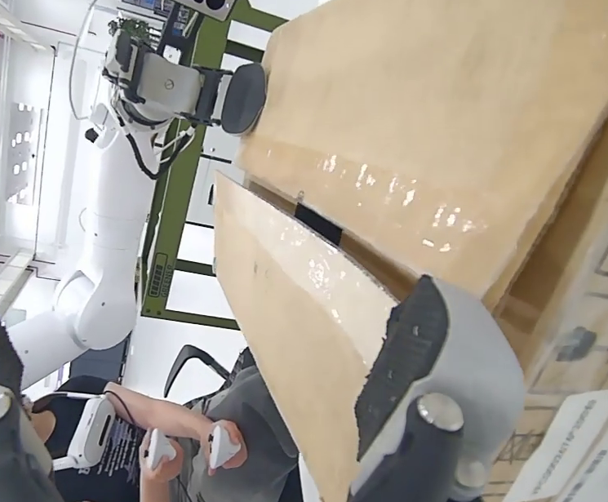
For this image, determine the depth of point [454, 498].
3.1 in
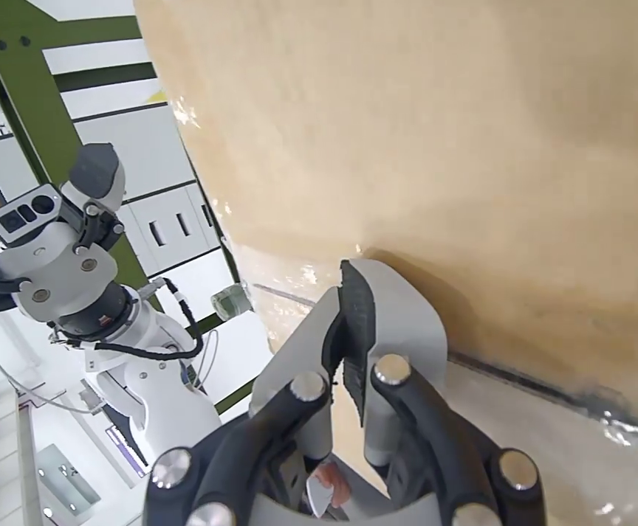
For this image, determine the depth of point [336, 292].
4.9 in
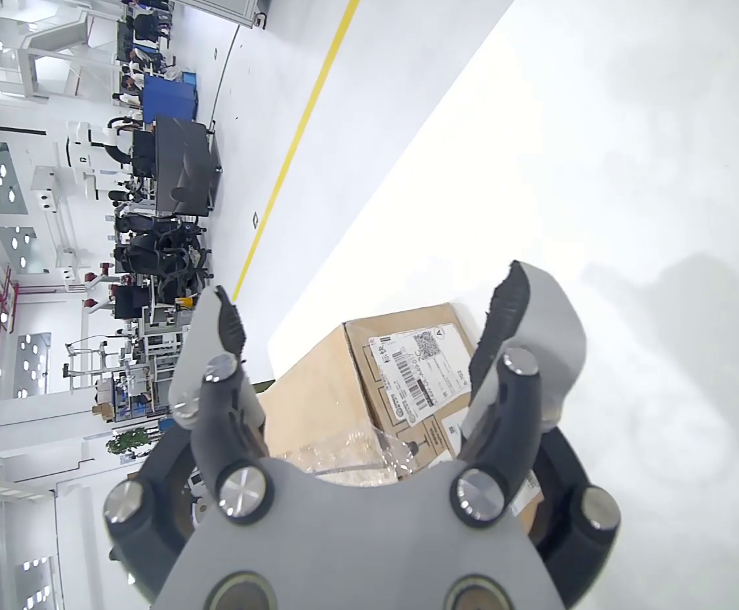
For this image, determine the depth of point [413, 54].
46.1 in
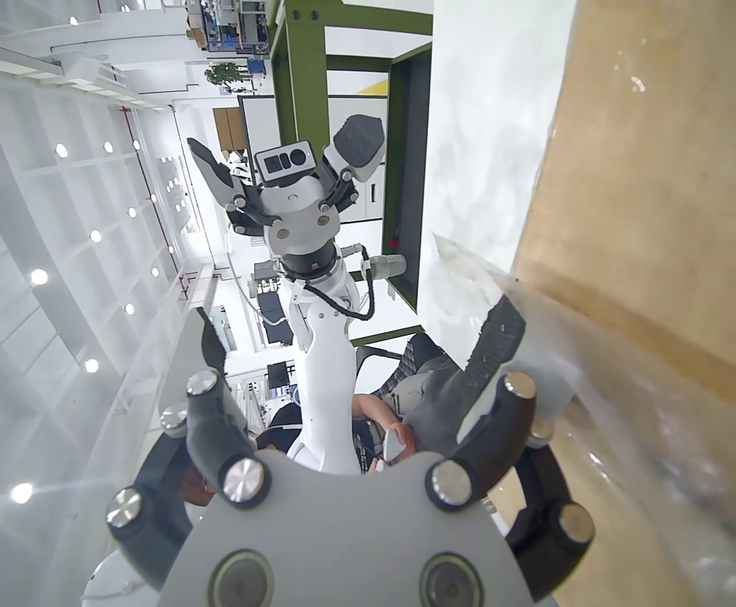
For this image, determine the depth of point [283, 104].
24.9 in
